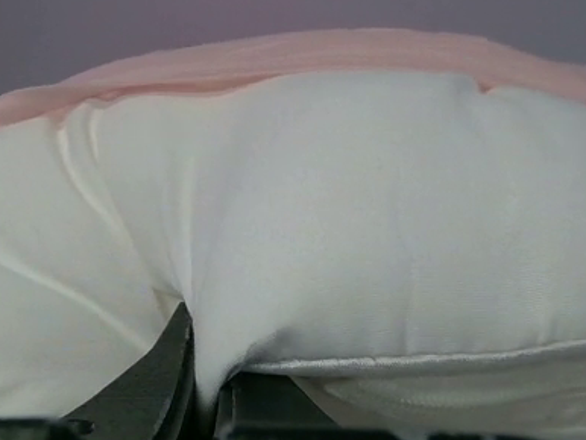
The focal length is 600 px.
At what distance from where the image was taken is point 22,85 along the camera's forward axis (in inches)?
27.10

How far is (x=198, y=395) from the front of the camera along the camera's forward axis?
8.9 cm

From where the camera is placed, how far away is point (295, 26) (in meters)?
0.62

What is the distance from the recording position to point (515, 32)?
2.055ft

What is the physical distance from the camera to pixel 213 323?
0.12 metres

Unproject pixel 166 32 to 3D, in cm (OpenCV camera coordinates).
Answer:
(-13.6, -20.1, 63.2)

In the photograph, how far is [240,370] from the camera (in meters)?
0.10

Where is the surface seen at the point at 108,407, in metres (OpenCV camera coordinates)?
(-0.026, 0.026, 0.081)

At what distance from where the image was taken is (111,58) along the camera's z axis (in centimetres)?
65.7

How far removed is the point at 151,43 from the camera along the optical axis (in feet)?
2.11

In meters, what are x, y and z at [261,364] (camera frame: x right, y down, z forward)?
(-0.006, 0.025, 0.102)

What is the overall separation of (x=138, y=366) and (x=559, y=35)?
64.0 centimetres

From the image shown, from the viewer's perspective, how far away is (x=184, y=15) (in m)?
0.62
